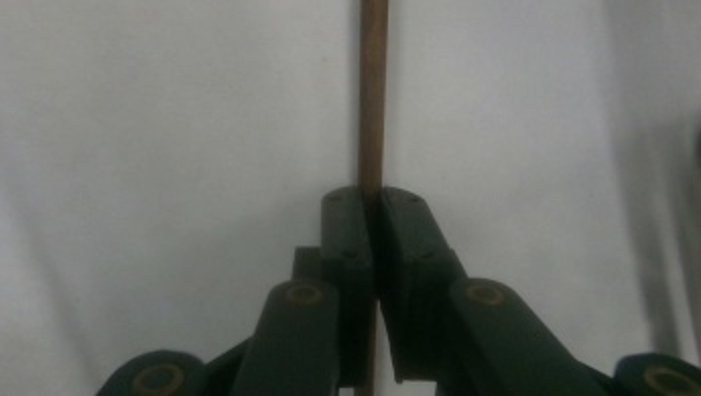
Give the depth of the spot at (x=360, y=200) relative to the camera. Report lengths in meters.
0.091 m

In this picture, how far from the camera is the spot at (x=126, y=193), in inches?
4.2 in

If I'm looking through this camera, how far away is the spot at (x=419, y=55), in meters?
0.106 m

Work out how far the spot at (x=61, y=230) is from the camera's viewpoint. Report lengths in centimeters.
10.7 cm

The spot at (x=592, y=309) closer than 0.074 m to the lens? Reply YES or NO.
NO

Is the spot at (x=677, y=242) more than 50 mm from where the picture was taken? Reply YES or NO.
YES

